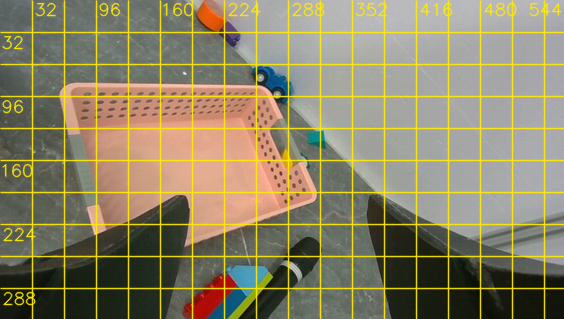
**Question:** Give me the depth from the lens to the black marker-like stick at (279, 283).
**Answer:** 42.7 cm.

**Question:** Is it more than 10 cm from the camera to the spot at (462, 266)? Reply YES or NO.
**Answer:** NO.

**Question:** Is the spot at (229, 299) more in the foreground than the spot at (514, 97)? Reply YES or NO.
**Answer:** YES.

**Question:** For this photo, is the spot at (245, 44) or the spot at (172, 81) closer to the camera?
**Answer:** The spot at (172, 81).

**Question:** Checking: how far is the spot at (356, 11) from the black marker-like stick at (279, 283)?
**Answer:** 46.3 cm.

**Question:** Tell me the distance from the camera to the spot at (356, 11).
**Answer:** 54.5 cm.

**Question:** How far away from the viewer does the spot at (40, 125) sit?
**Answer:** 38.4 cm.

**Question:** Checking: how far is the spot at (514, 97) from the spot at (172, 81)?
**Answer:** 56.5 cm.

